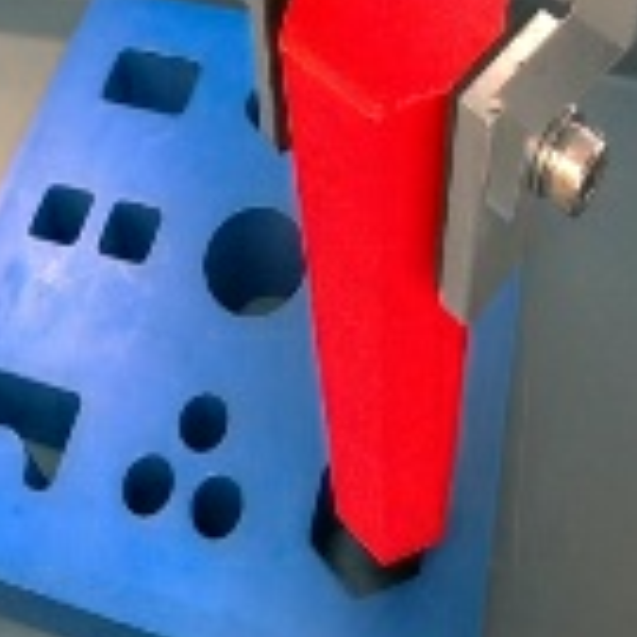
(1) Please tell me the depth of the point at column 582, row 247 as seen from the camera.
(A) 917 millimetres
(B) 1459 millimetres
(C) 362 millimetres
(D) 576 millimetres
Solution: (C)
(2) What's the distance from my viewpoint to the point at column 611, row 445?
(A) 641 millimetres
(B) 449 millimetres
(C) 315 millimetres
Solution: (C)
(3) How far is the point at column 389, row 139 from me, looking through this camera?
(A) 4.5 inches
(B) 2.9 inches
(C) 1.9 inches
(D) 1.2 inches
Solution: (A)
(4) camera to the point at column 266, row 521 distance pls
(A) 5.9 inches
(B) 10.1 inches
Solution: (B)
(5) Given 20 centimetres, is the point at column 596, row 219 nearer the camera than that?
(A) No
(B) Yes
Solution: (A)
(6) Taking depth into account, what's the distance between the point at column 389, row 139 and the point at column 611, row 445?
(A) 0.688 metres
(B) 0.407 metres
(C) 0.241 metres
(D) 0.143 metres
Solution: (C)
